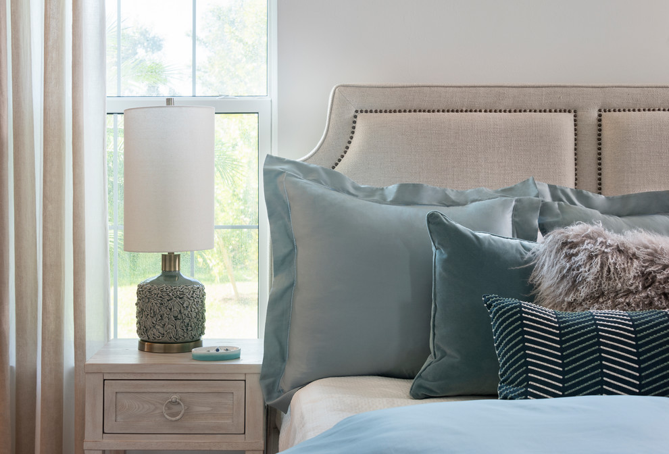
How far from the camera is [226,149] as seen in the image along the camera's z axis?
210cm

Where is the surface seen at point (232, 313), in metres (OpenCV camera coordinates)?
(-0.38, 0.32, 2.12)

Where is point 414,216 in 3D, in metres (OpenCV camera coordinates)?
(0.21, -0.03, 1.50)

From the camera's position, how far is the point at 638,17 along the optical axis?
2053 mm

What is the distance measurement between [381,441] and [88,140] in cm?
155

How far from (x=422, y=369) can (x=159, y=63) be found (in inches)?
59.0

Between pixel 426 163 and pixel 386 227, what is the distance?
1.59 feet

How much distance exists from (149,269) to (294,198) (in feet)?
2.81

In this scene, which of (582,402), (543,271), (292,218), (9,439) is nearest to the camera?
(582,402)

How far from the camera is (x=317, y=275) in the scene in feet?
4.77

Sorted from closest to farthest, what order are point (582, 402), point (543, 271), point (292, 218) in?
point (582, 402) < point (543, 271) < point (292, 218)

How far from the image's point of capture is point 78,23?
1.85 m

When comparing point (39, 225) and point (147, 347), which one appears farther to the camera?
point (39, 225)

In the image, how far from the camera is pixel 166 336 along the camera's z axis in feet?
5.47

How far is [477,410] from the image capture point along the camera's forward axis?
853 millimetres

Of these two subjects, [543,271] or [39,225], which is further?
[39,225]

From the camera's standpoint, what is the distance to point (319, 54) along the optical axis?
6.70ft

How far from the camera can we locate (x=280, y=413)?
166cm

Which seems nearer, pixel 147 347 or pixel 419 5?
pixel 147 347

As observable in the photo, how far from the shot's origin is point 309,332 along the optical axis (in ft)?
4.72

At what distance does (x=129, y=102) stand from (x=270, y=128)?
53cm

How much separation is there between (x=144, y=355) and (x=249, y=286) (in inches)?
21.5

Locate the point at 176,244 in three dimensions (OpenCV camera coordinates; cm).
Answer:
(-45, 5, 163)
